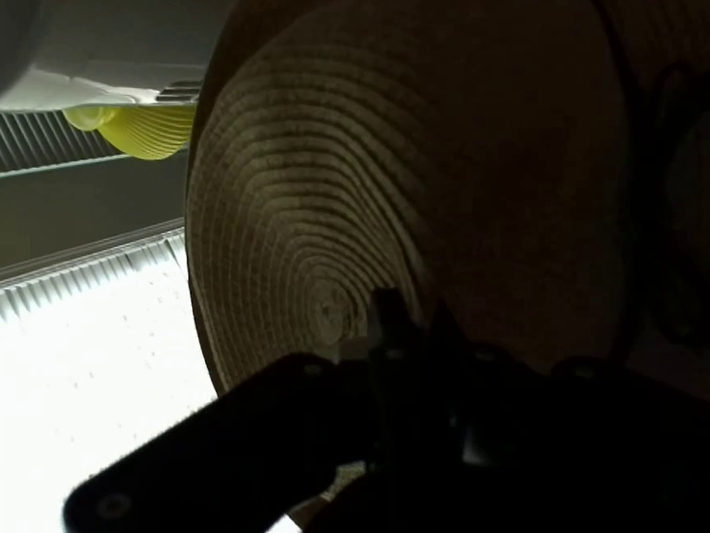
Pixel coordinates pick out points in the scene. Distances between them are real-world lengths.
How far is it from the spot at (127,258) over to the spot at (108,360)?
Approximately 19.9 cm.
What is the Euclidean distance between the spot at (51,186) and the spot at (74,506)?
Around 106.2 cm, point to point.
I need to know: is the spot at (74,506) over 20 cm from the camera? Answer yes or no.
no
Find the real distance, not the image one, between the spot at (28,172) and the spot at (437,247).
approx 101.0 cm
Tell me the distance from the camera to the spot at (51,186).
About 100.4 cm from the camera.
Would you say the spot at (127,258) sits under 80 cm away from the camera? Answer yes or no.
no
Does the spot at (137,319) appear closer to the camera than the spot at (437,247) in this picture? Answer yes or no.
no
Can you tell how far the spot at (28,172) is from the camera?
The camera is 96.9 cm from the spot at (28,172).
